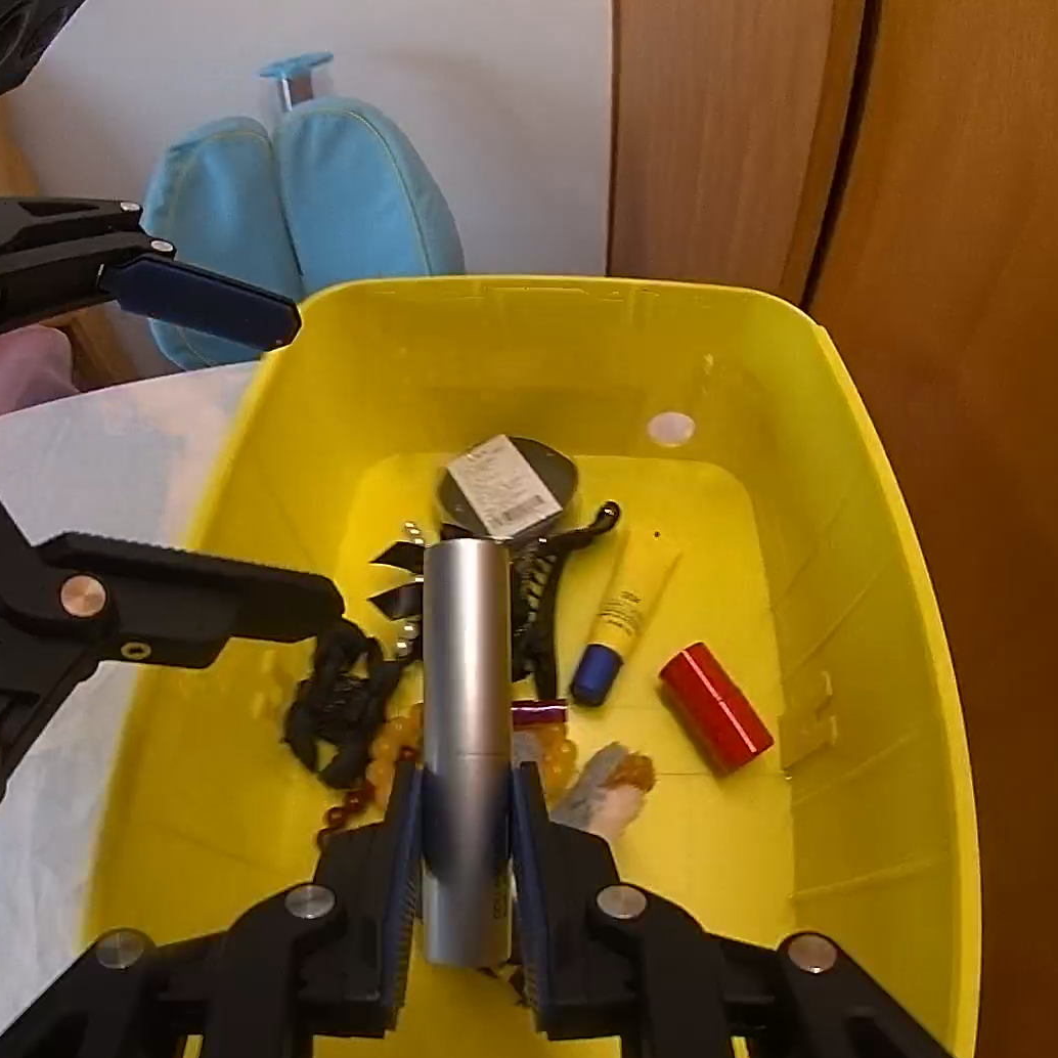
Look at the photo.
### The arm nudges the red cylinder located at (700,693) directly toward the smooth grey metal cylinder tube. In which image direction does the red cylinder located at (700,693) move, right or left? Answer in JSON.
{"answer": "left"}

### If a robot misplaced the smooth grey metal cylinder tube onto the red cylinder located at (700,693)'s location, which direction in the image fixes it, right or left? Answer in JSON.
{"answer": "left"}

### If the red cylinder located at (700,693) and the smooth grey metal cylinder tube swapped places, would the red cylinder located at (700,693) look bigger to the camera afterward? Answer in JSON.
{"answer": "yes"}

### If a robot cleared objects in order of distance from the camera, nearest first, would the smooth grey metal cylinder tube be cleared before the red cylinder located at (700,693)? Answer in JSON.
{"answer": "yes"}

